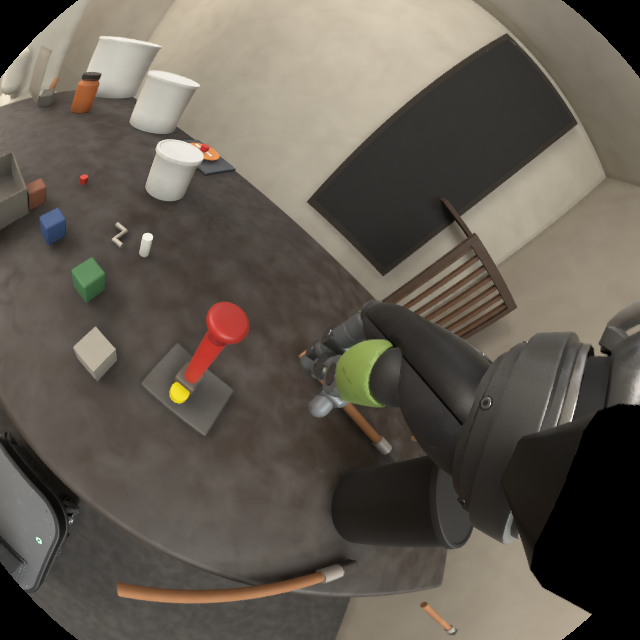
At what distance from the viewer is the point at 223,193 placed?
0.47m

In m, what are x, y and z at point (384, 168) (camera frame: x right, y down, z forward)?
(0.501, -1.176, 1.578)

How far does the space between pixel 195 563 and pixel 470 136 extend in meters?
2.32

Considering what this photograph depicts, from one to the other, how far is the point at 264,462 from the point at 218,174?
0.62 metres

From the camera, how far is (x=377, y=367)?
89mm

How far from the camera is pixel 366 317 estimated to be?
0.410ft

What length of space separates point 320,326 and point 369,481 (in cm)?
28.3

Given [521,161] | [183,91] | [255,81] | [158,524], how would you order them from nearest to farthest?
[158,524] < [183,91] < [521,161] < [255,81]

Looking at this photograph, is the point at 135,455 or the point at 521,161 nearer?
the point at 135,455

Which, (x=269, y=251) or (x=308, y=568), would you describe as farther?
(x=269, y=251)

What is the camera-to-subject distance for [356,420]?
1.194 ft

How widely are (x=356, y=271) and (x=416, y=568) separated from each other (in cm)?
222.9

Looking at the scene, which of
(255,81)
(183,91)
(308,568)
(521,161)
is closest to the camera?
(308,568)

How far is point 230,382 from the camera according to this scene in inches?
10.98

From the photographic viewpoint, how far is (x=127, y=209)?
27.8cm

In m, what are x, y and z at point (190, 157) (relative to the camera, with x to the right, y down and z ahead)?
(-0.224, -0.282, 0.311)

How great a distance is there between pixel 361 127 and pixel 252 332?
1.98 meters

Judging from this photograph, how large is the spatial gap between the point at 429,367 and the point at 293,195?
2250 millimetres

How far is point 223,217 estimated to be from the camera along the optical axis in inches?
16.87

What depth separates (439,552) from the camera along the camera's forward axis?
0.31 metres

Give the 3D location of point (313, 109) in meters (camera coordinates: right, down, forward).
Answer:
(-0.054, -1.742, 1.468)

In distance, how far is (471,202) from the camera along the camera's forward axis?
1.51 meters

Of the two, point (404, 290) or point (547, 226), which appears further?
point (547, 226)
